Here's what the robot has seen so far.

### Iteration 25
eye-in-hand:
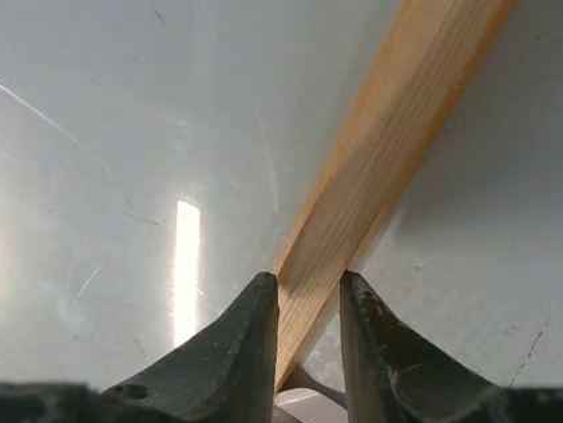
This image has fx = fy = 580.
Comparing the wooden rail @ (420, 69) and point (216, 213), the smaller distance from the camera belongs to the wooden rail @ (420, 69).
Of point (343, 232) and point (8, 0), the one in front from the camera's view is point (343, 232).
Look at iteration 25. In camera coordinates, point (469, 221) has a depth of 5.5 inches.
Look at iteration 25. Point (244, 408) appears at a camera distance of 2.6 inches.

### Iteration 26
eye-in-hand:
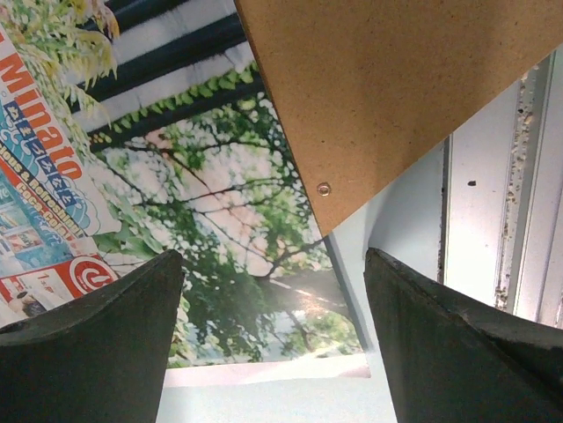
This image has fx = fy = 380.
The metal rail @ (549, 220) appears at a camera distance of 5.6 inches.
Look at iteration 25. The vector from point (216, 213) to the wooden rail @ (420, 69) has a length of 3.2 inches.

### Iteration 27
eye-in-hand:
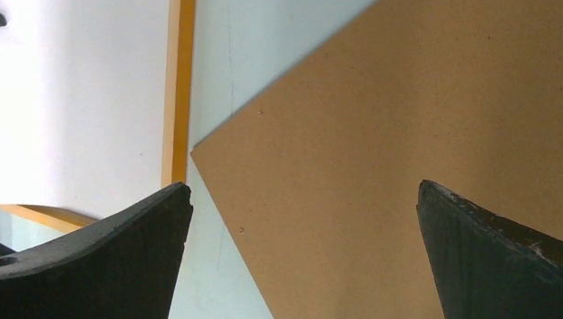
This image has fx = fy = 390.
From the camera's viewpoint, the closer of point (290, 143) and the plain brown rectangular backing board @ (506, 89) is the plain brown rectangular backing board @ (506, 89).
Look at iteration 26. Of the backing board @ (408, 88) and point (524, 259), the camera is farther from point (524, 259).

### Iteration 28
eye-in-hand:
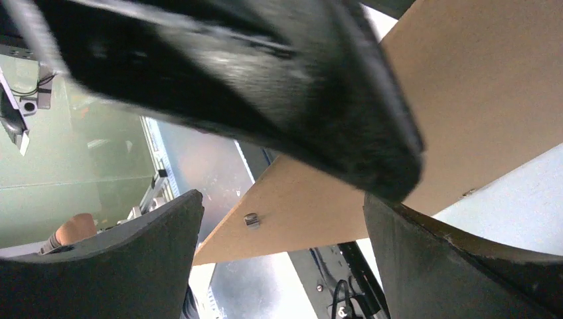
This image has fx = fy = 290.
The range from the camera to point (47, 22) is 2.2 inches.
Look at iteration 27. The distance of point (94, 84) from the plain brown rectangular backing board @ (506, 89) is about 16.8 inches.
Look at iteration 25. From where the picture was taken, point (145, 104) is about 7.0 inches away.
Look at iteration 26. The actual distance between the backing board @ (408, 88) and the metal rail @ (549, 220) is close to 3.1 inches.
